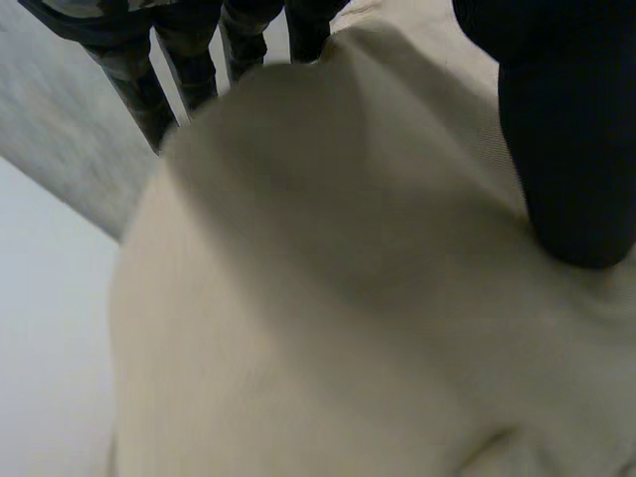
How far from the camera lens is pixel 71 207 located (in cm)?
49.8

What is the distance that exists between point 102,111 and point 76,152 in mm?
62

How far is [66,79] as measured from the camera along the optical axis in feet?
1.51

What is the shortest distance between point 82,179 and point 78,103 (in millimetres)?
92

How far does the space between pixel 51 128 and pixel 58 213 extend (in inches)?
4.22

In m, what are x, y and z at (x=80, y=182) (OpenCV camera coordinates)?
(-0.304, -0.076, 0.495)

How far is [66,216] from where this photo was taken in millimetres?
465

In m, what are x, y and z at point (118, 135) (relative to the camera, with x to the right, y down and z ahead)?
(-0.252, -0.134, 0.488)

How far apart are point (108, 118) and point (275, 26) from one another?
23.8cm

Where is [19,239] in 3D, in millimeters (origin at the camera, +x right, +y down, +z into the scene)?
(-288, -2, 372)

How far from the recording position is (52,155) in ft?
1.58

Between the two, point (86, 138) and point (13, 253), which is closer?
point (13, 253)

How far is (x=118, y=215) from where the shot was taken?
0.51 m

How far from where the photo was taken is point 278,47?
495 millimetres

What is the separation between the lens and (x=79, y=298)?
1.216ft

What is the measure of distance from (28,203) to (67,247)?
74mm

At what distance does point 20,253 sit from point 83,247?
81mm

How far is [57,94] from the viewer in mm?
464

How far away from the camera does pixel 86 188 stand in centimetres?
49.8
